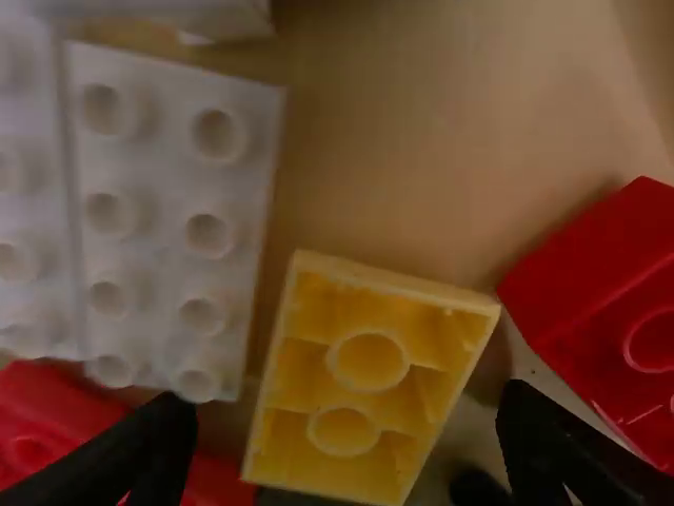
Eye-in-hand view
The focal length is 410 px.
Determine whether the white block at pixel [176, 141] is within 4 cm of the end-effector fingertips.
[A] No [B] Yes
[A]
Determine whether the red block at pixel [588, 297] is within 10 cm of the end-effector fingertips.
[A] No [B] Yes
[B]
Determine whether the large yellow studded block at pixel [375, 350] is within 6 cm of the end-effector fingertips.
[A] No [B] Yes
[B]
